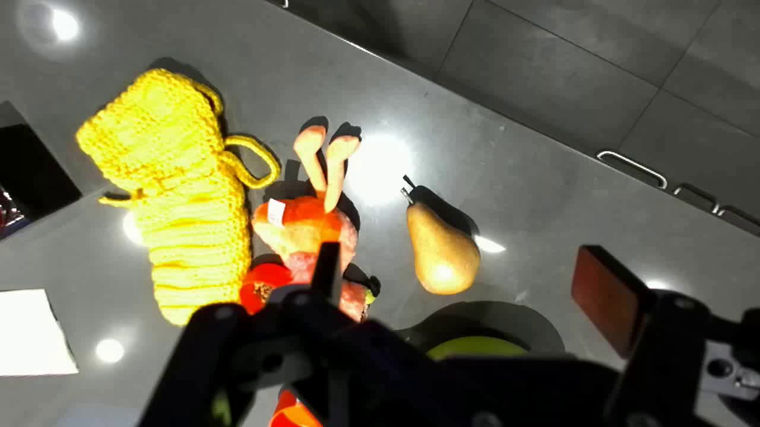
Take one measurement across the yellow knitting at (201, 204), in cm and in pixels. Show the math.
Physical size ≈ 22.6 cm
Edge pixels: (134, 81), (242, 279)
Size in pixels = √((242 − 134)² + (279 − 81)²) = 226 px
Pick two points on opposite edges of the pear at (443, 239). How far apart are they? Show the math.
Physical size ≈ 5.6 cm
Edge pixels: (412, 245), (467, 235)
Size in pixels = √((467 − 412)² + (245 − 235)²) = 56 px
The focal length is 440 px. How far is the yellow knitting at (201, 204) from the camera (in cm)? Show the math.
Depth = focal length × physical size / size in pixels = 440 × 22.6 / 226 = 44.0 cm
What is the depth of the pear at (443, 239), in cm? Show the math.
Depth = focal length × physical size / size in pixels = 440 × 5.6 / 56 = 44.0 cm
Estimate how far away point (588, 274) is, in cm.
15.2
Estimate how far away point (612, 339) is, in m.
0.137
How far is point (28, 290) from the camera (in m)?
0.538
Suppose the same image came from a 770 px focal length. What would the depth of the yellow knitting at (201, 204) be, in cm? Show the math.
Depth = focal length × physical size / size in pixels = 770 × 22.6 / 226 = 77.0 cm
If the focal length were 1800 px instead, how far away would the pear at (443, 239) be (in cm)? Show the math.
Depth = focal length × physical size / size in pixels = 1800 × 5.6 / 56 = 180.0 cm
